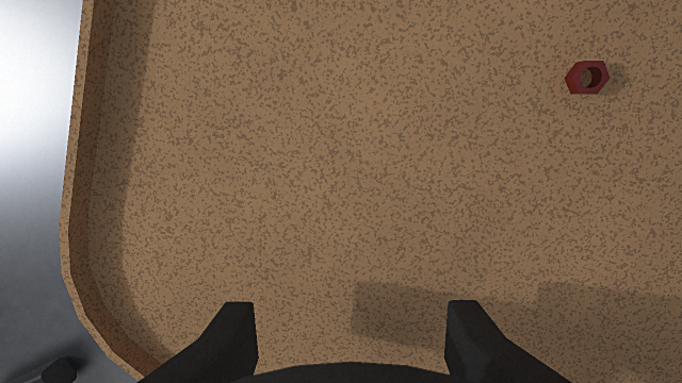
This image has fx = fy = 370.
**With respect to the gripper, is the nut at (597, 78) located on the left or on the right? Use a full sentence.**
To reach the nut at (597, 78), the hand has to go right.

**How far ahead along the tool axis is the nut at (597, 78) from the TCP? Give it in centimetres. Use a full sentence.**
Depth-wise, along the approach, the nut at (597, 78) lies in front of the fingers by 2 centimetres.

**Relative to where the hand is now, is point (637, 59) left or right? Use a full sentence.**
To bring the tool in line with point (637, 59), nudge it right.

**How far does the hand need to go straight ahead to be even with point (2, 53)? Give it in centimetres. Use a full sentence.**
The remaining forward travel before the fingers are even with point (2, 53) is 4 centimetres.

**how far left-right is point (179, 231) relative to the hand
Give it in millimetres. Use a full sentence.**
The left/right gap between the gripper fingers and point (179, 231) measures 64 millimetres to the left.

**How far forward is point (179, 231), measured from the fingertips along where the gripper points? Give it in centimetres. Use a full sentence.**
Along the gripper's pointing direction, point (179, 231) lies ahead of the fingertips by 3 centimetres.

